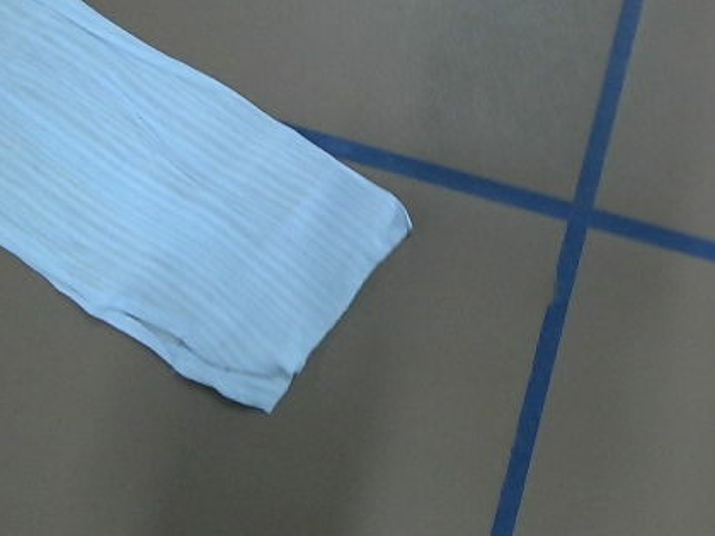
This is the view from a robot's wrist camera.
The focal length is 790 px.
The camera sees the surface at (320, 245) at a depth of 37 cm.
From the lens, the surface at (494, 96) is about 38 cm away.
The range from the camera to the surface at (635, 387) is 36 cm.
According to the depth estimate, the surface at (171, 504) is 36 cm from the camera.
